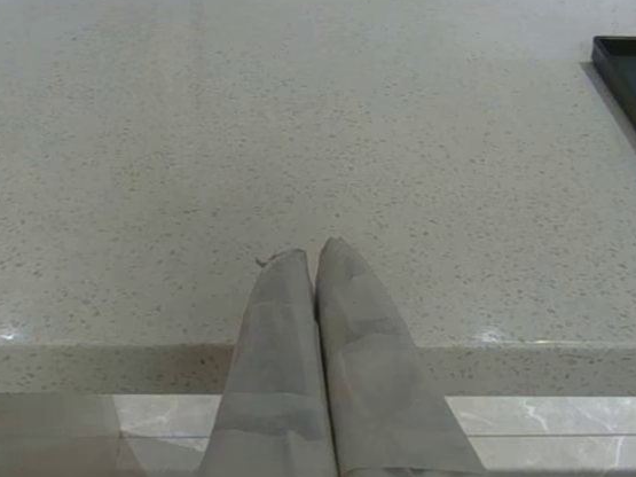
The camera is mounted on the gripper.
Camera-to-spot at pixel 417,178 range?
About 0.501 m.

Could you estimate how far the spot at pixel 549,336 is from the camera?
About 0.388 m.

Of the spot at pixel 196,64 and the spot at pixel 462,179, which sits deeper in the scene?
The spot at pixel 196,64.

Depth to the spot at pixel 5,313, please.
About 0.374 m.

If I'm looking through this camera, how far away is the spot at pixel 486,67?
About 0.642 m.

